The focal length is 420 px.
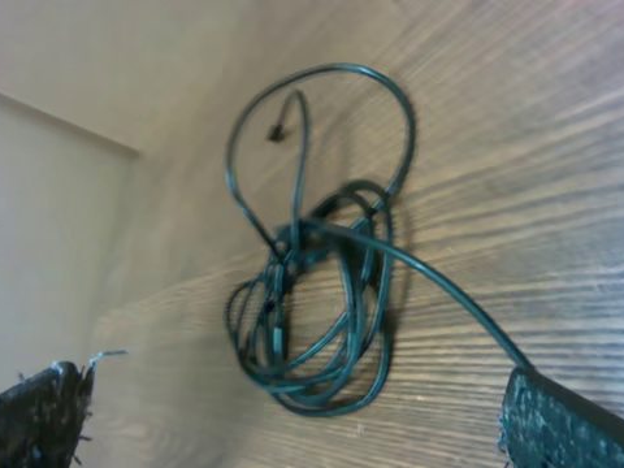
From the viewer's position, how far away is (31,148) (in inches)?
34.12

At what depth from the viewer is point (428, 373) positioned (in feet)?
0.66

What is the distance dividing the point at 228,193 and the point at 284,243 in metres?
0.18

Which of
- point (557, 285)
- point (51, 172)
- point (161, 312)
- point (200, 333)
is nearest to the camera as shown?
point (557, 285)

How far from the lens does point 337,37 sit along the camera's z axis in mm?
367

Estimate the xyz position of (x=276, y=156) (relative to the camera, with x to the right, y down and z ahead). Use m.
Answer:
(-0.034, -0.072, 0.394)

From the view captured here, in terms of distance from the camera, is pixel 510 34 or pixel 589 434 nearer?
pixel 589 434

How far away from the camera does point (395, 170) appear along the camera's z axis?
25.7cm

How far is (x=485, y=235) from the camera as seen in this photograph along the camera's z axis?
197mm

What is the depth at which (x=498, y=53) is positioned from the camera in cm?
22.0

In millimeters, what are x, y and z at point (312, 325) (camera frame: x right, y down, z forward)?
(0, 61, 280)

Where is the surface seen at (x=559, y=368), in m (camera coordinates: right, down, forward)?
(0.092, 0.050, 0.157)

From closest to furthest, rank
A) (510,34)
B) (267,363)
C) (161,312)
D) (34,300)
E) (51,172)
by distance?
1. (510,34)
2. (267,363)
3. (161,312)
4. (34,300)
5. (51,172)

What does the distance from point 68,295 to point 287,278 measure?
2.377 ft

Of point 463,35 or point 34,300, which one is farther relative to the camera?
point 34,300

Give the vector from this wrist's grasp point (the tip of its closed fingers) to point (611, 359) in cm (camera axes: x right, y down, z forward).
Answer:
(10.5, 0.9, 5.1)

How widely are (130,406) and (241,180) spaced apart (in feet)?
1.08

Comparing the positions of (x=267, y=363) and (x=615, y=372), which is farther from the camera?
(x=267, y=363)

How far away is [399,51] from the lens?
0.947 ft

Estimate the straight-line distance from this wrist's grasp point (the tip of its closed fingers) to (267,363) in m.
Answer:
0.21

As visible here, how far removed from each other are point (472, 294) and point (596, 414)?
125 millimetres

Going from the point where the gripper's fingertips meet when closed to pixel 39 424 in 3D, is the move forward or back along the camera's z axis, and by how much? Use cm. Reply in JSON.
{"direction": "back", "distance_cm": 1.7}

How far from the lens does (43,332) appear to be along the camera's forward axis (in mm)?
799

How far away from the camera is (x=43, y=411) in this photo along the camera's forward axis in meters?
0.08

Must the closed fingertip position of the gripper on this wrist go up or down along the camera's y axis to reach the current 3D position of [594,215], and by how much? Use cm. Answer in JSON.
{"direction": "up", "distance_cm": 4.2}

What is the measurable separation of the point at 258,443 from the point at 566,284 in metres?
0.23

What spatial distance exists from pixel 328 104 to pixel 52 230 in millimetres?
759
